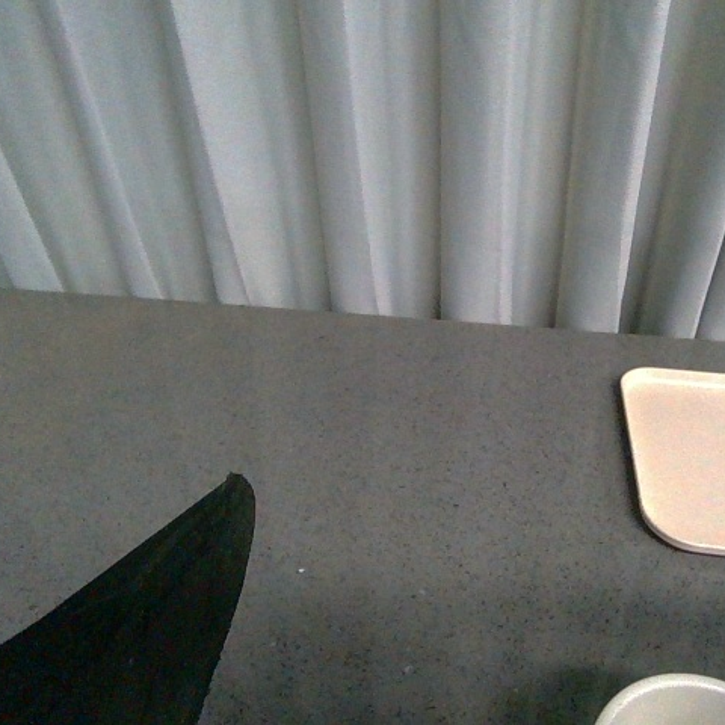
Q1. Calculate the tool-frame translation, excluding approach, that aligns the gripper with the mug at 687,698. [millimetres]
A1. Right 95 millimetres / down 174 millimetres

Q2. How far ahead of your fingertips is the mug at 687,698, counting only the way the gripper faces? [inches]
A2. About 2.8 inches

